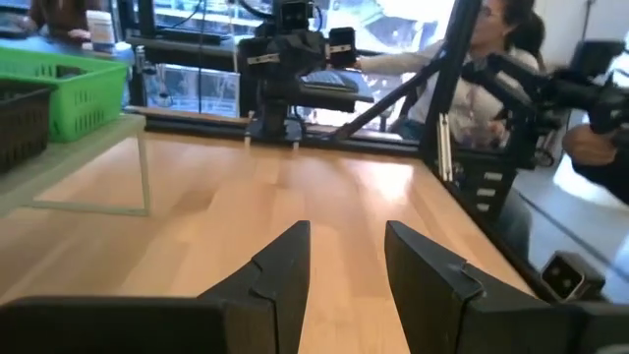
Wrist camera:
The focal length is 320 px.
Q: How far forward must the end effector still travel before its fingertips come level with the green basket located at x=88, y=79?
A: 7.5 inches.
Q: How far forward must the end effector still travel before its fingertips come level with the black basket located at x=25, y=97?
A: 4.9 inches.
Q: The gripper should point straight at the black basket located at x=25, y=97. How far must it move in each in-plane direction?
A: Left: 8.3 inches, up: 1.4 inches.
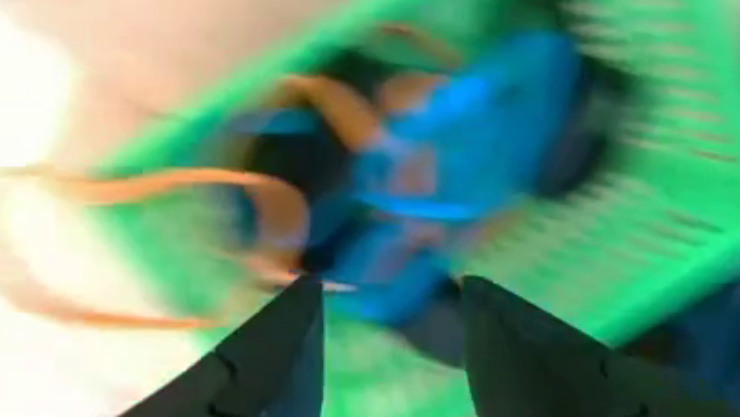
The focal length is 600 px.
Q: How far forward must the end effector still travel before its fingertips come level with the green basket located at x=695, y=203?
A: 2.7 inches.
